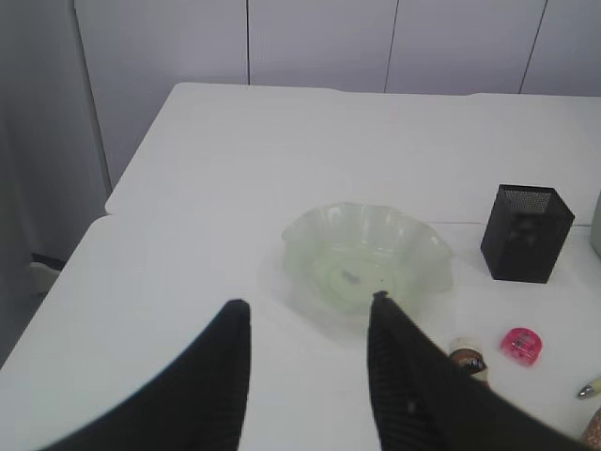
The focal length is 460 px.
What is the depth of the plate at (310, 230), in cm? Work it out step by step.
Actual size ≈ 20.8 cm
Edge pixels: (283, 266), (450, 256)
Size in pixels = √((450 − 283)² + (266 − 256)²) = 167 px
Distance from the camera = focal length × actual size / size in pixels = 460 × 20.8 / 167 = 57.3 cm
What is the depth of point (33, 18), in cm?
108.2
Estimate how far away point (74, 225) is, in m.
1.395
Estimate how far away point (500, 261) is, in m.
0.605
